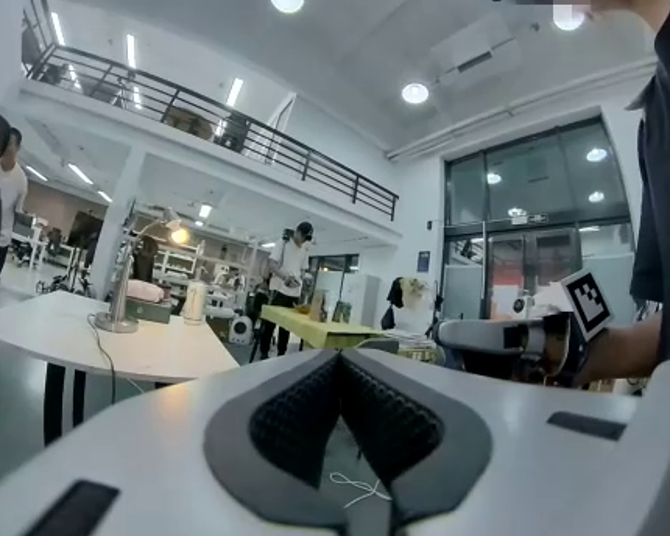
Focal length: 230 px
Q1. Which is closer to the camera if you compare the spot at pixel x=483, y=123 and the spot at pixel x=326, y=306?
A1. the spot at pixel x=326, y=306

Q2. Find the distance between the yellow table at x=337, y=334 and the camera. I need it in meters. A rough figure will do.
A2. 1.7 meters

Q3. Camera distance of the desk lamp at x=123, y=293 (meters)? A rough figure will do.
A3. 0.6 meters

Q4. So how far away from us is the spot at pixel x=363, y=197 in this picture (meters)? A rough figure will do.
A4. 4.9 meters

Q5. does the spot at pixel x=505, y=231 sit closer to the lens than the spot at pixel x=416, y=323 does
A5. yes

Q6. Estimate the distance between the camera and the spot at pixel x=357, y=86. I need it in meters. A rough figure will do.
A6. 4.0 meters

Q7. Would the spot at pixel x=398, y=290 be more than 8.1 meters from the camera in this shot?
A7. no

